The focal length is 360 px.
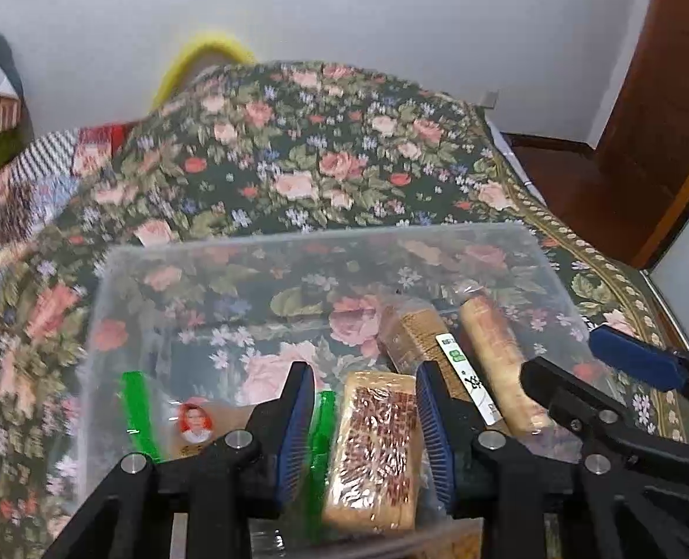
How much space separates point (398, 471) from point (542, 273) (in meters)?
0.143

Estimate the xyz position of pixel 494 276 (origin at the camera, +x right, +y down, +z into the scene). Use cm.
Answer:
(10.2, -0.2, 23.1)

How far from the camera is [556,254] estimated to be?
335mm

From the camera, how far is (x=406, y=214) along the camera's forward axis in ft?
1.329

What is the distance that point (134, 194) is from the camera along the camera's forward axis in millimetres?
365

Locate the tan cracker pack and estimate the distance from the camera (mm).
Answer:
(376, 449), 139 mm

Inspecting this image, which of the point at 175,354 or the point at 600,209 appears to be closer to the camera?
the point at 175,354

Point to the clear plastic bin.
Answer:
(308,248)

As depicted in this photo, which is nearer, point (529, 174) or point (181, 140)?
point (181, 140)

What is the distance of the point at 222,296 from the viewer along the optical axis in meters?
0.210

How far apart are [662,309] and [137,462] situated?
1.489 m

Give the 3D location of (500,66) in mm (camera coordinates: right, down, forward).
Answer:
(732, -1029, 1388)

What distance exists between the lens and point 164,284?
0.189m

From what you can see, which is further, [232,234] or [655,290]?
[655,290]

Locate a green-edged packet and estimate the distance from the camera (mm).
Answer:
(139,417), 119 mm

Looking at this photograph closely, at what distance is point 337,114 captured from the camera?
1.727 ft

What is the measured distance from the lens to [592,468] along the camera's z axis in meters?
0.058

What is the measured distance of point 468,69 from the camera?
1388mm

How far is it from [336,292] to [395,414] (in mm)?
98

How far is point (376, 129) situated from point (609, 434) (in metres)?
0.516
